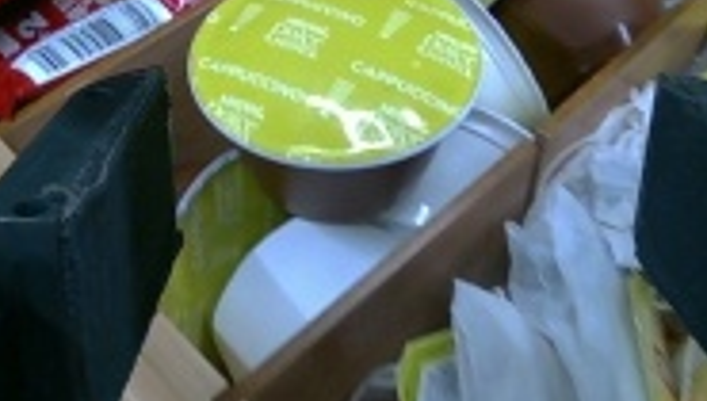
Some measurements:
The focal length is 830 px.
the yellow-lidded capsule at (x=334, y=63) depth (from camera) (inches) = 6
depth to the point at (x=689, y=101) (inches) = 3
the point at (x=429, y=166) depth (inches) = 6
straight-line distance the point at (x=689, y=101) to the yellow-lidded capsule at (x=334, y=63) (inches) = 3
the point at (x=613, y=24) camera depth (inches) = 8
